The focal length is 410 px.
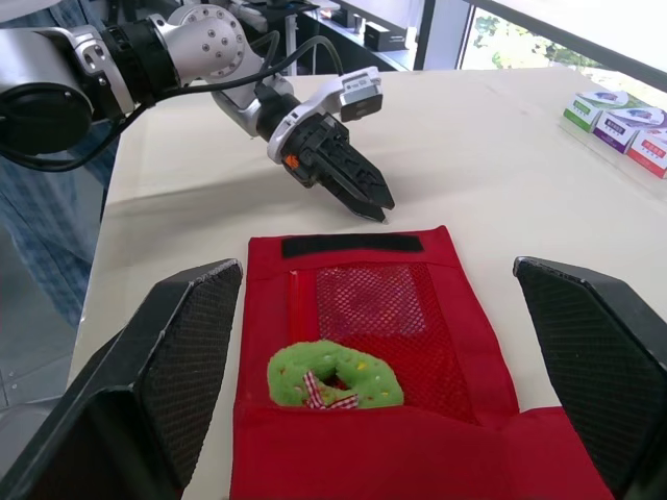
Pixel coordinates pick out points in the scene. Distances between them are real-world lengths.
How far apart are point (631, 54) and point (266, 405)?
0.941 meters

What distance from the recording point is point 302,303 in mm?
306

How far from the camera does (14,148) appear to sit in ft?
0.935

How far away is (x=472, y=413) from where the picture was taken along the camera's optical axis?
0.789 ft

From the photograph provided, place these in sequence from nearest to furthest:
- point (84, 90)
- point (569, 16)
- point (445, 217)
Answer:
point (84, 90) → point (445, 217) → point (569, 16)

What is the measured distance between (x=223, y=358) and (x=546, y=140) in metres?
0.560

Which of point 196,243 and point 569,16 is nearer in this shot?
point 196,243

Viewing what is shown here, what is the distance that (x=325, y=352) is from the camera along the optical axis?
25.1 cm

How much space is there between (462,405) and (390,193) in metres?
0.227

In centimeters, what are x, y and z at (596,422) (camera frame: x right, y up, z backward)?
(4.7, -3.2, -7.1)

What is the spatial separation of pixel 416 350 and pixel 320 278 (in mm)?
94

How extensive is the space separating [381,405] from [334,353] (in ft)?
0.139

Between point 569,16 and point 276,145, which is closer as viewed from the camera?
point 276,145

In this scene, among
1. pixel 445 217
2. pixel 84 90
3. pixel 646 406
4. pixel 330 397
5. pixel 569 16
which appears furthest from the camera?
pixel 569 16

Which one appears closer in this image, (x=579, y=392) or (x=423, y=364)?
(x=579, y=392)

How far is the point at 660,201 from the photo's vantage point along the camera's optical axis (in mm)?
434

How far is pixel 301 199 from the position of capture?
0.400 m

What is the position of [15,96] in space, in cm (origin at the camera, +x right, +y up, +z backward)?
(-20.8, 9.8, -26.1)

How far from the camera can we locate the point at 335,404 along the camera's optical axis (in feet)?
0.748

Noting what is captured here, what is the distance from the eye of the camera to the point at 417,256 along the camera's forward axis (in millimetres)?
342

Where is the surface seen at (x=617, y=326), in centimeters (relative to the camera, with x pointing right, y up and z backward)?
(4.7, -1.3, -6.6)

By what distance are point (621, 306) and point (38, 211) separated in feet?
2.940

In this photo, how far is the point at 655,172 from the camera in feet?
1.543
